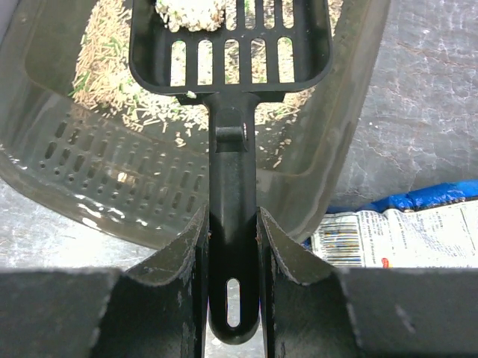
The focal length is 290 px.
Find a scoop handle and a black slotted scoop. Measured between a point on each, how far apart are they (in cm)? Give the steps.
Scoop handle: pixel (233, 204), depth ≈ 13.0 cm
Black slotted scoop: pixel (231, 104), depth ≈ 13.8 cm
Gap across the image ≈ 4.7 cm
Depth gap = 13.8 - 13.0 = 0.8 cm
Straight-line distance = sqrt(gap across the image^2 + depth gap^2) = sqrt(4.7^2 + 0.8^2) = 4.8 cm
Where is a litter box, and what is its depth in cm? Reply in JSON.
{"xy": [133, 184], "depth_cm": 20.0}
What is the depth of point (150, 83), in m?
0.148
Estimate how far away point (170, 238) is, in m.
0.201
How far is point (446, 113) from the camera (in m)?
0.323
